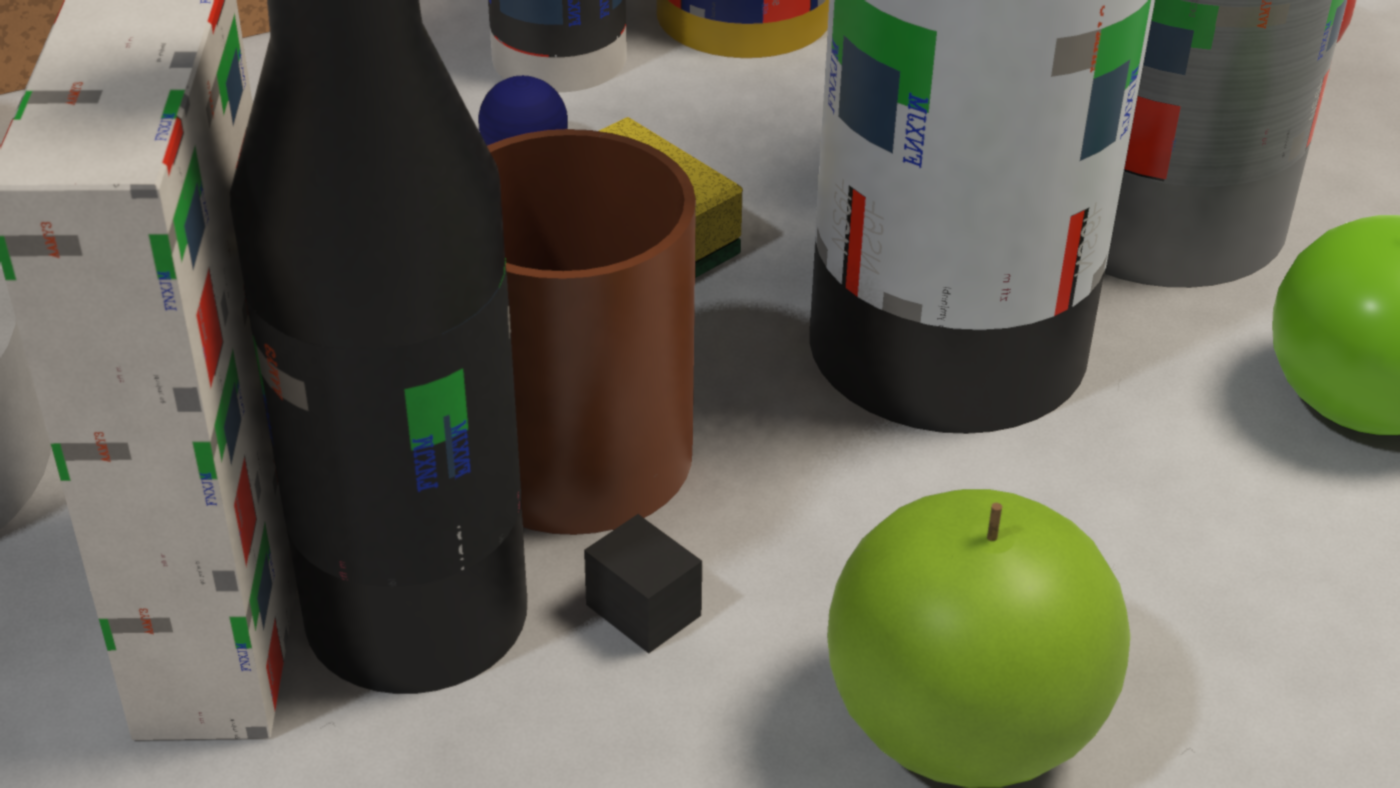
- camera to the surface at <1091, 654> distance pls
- Seen from the camera, the surface at <1091, 654> lies at a depth of 449mm.
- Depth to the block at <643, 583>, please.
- From the viewpoint of this photo, the block at <643, 583> is 507mm away.
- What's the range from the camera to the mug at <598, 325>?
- The mug at <598, 325> appears at a camera distance of 503mm.
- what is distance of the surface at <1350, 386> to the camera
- From the look of it, the surface at <1350, 386> is 557mm from the camera.
